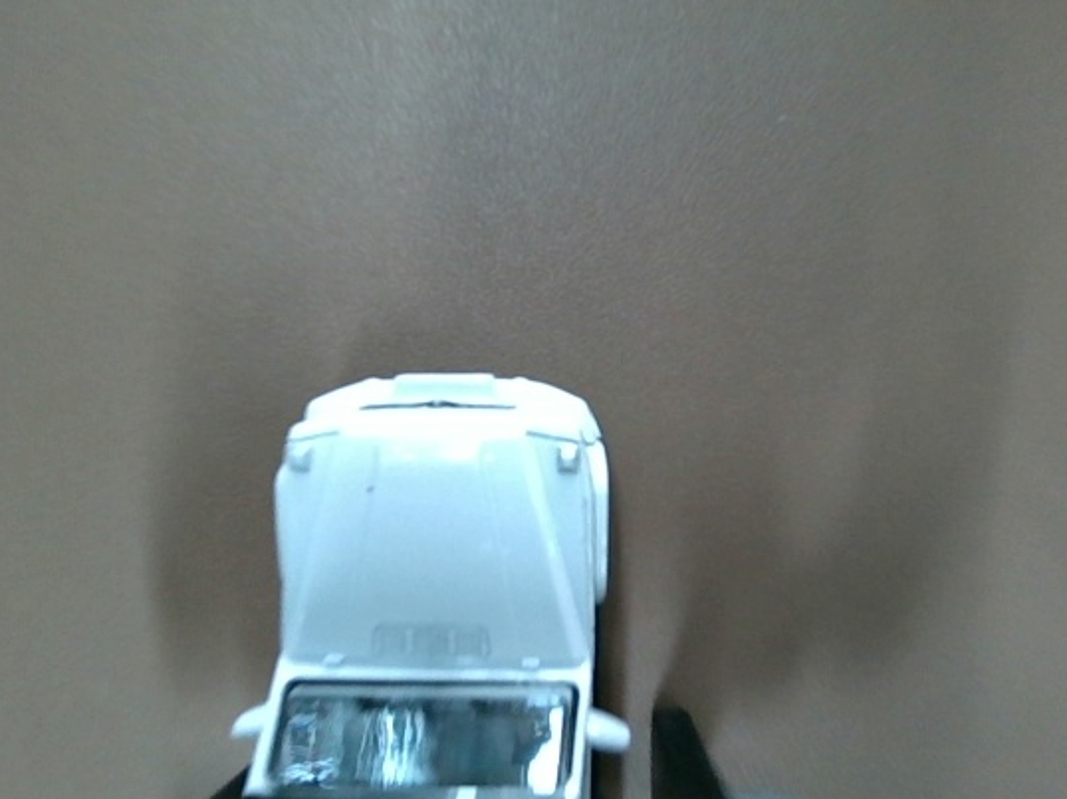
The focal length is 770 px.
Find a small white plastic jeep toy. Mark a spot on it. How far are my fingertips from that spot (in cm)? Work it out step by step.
Where the fingertips would meet: at (491, 743), depth ≈ 16.4 cm
Small white plastic jeep toy: at (429, 726), depth ≈ 10.7 cm
Forward = object depth - fingertip depth = 10.7 - 16.4 = -5.7 cm
Right of the fingertips ≈ -0.5 cm
Down from the fingertips ≈ -2.4 cm
Straight-line distance = √(forward² + right² + down²) = √((-5.7)² + (-0.5)² + (-2.4)²) = 6.2 cm
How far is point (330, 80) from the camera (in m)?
0.132
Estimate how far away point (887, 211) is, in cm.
13.3
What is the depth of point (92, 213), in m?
0.136
